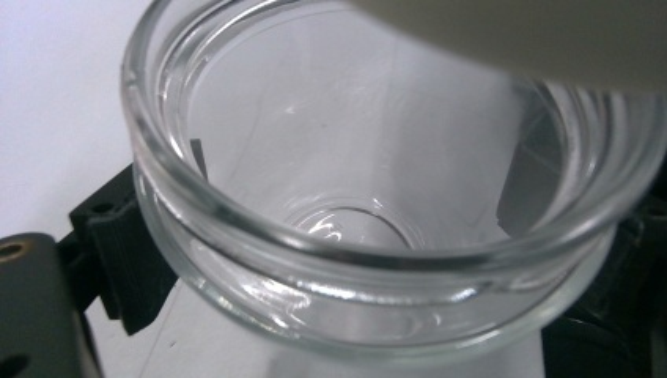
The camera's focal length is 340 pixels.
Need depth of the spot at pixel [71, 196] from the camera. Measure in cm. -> 20.2 cm
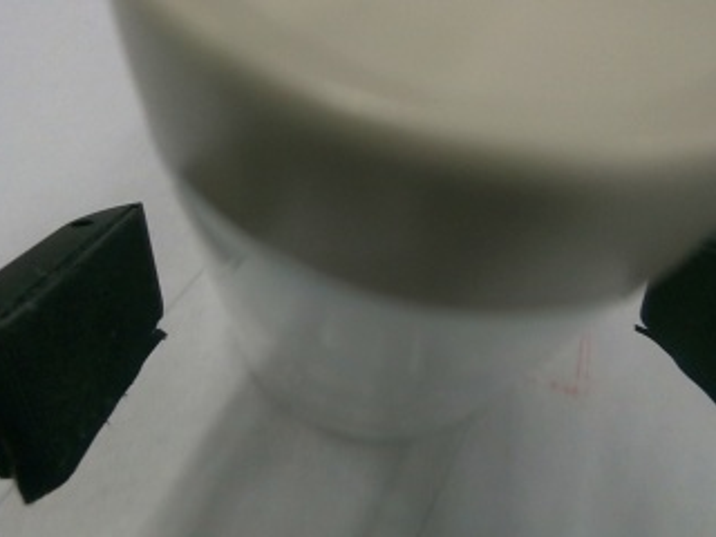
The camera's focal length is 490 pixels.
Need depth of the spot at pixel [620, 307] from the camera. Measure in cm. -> 15.6 cm
